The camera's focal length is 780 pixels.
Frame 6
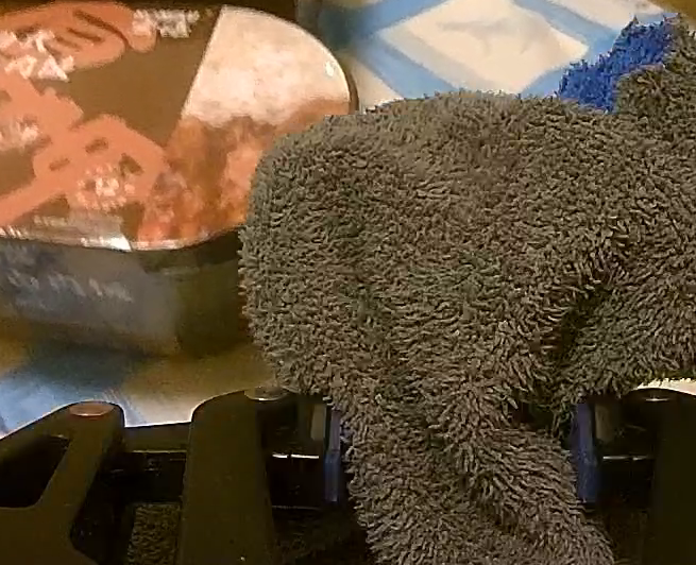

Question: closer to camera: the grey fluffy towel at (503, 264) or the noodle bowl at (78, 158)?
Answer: The grey fluffy towel.

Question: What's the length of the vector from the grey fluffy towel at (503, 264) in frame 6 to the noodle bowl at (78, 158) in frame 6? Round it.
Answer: 18 centimeters.

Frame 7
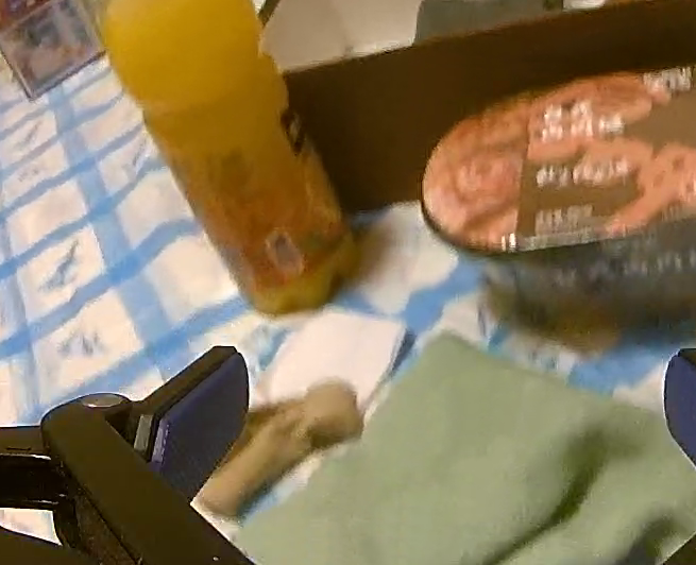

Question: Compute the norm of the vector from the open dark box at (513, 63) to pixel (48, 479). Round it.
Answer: 41 centimeters.

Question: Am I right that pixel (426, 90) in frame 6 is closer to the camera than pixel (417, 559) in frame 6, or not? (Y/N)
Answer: N.

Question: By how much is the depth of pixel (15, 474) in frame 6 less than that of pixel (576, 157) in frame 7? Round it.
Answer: 29 centimeters.

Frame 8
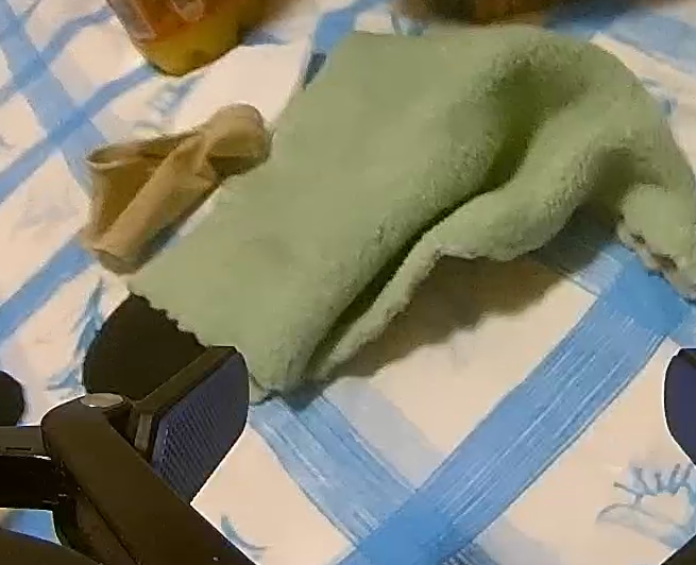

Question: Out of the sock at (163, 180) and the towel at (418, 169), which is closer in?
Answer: The towel.

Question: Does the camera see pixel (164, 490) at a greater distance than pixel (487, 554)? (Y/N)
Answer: N.

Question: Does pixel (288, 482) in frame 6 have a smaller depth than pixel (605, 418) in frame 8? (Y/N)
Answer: Y.

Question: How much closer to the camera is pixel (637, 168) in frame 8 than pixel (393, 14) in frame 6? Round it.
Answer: 20 centimeters.

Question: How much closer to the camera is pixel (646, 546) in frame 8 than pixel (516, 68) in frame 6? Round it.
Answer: 21 centimeters.

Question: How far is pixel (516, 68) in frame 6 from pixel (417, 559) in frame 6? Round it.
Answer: 35 centimeters.

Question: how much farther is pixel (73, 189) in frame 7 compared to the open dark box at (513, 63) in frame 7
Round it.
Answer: 32 centimeters.

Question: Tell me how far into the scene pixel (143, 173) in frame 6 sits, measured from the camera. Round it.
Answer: 24 centimeters.

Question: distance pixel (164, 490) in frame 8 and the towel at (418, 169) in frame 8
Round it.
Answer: 20 centimeters.

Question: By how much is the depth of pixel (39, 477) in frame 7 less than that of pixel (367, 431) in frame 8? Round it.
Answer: 17 centimeters.

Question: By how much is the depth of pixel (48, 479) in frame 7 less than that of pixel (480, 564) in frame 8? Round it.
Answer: 13 centimeters.

